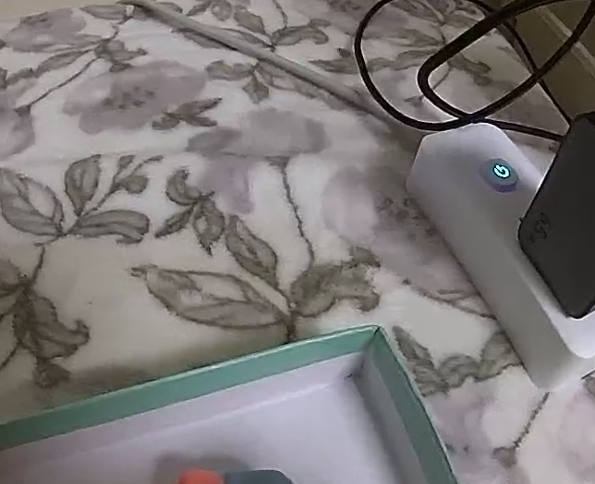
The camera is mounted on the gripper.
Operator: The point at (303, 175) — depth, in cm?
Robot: That's 25.6 cm.
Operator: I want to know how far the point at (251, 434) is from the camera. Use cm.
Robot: Its depth is about 18.0 cm.
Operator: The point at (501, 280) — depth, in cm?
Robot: Close to 21.3 cm.
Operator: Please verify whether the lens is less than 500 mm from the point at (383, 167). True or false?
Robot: true
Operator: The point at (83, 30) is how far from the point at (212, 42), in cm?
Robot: Straight line: 8.9 cm.
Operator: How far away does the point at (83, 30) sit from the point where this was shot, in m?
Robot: The camera is 0.339 m from the point at (83, 30).
